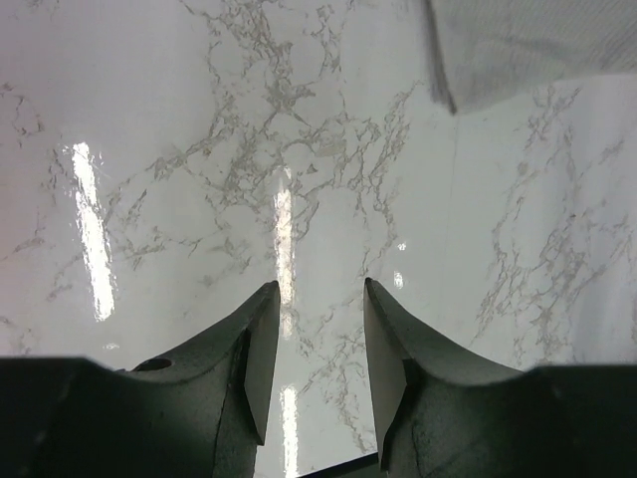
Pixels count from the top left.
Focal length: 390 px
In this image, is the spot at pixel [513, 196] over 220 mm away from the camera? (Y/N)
Y.
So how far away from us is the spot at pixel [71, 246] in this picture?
Roughly 239 mm.
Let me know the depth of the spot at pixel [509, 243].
Roughly 380 mm.
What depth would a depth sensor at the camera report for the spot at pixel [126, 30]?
Roughly 220 mm.
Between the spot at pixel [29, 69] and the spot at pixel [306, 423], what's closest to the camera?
The spot at pixel [29, 69].
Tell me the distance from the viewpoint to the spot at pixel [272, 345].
Roughly 128 mm.
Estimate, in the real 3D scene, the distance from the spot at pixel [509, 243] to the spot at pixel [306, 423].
Roughly 257 mm.
